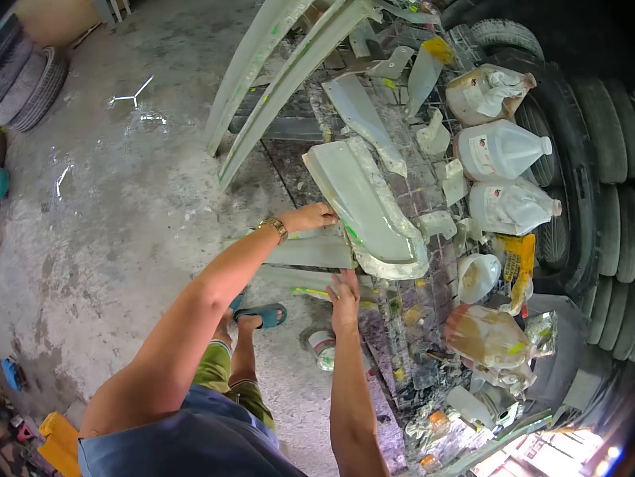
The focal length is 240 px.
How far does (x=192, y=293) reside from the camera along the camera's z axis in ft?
0.914

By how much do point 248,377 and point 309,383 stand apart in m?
0.723

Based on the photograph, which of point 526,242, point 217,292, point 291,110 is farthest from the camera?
point 291,110

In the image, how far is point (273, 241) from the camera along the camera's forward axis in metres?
0.432

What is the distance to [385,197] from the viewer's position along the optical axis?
1.568ft

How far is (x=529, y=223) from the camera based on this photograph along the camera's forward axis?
1.380 ft

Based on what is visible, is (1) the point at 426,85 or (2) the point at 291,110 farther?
(2) the point at 291,110

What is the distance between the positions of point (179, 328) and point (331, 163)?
0.374 meters

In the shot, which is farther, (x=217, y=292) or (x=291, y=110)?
(x=291, y=110)

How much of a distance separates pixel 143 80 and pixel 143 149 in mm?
507

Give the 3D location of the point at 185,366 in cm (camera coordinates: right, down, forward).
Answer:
(-13.5, 13.2, 19.8)

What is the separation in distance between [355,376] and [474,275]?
1.491 feet

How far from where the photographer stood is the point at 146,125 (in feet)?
3.217

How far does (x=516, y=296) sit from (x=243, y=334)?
107.4 centimetres

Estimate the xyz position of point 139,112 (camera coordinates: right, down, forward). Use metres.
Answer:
(-0.982, -0.725, 0.957)

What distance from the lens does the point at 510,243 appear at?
1.909ft

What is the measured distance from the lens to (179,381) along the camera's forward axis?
18.2cm

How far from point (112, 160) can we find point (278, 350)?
143.8 cm

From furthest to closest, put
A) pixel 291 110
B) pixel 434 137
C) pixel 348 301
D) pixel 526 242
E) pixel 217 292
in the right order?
1. pixel 291 110
2. pixel 526 242
3. pixel 434 137
4. pixel 348 301
5. pixel 217 292

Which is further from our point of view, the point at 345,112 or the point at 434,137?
the point at 434,137

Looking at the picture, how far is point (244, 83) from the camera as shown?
0.571 meters

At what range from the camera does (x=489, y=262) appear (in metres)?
0.544

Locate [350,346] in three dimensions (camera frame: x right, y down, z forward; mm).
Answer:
(66, 208, 439)
